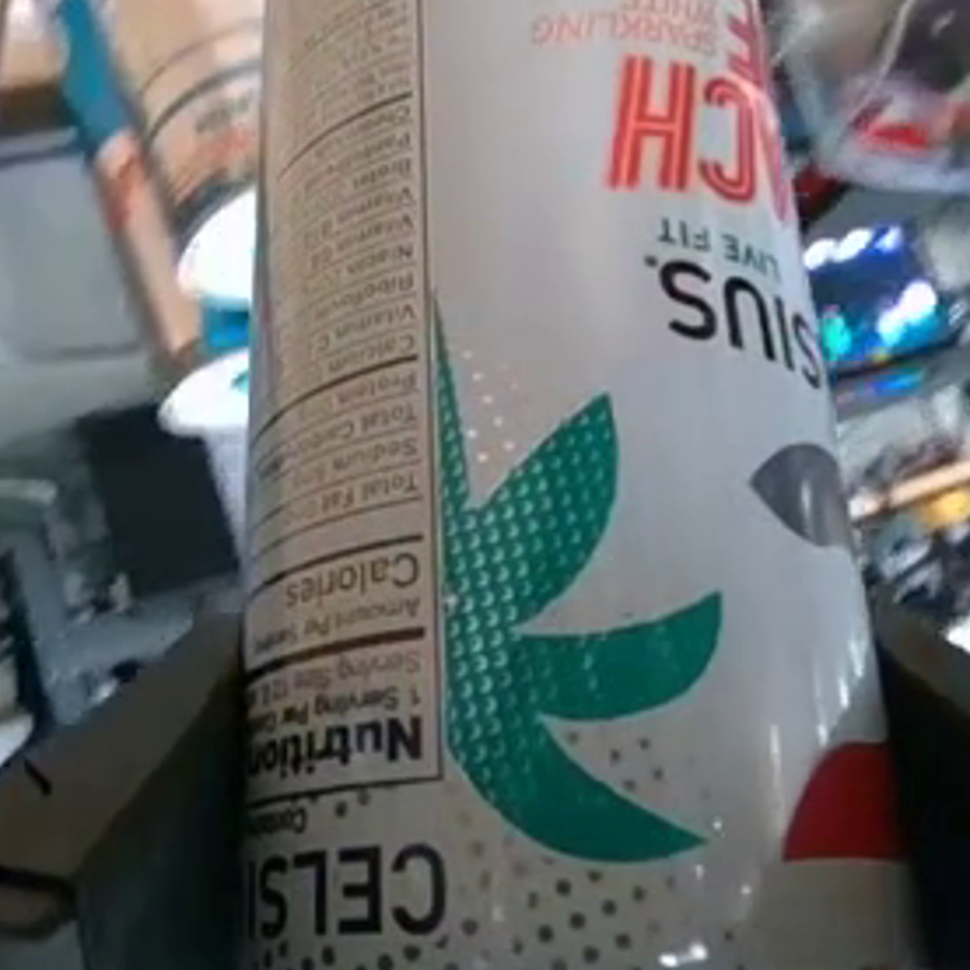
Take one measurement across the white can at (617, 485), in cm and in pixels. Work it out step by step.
Physical size ≈ 4.9 cm
Edge pixels: (253, 485), (838, 485)
Size in pixels = 838 - 253 = 585 px
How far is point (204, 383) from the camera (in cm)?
29.0
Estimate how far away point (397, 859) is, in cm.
7.6
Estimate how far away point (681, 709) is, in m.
0.077
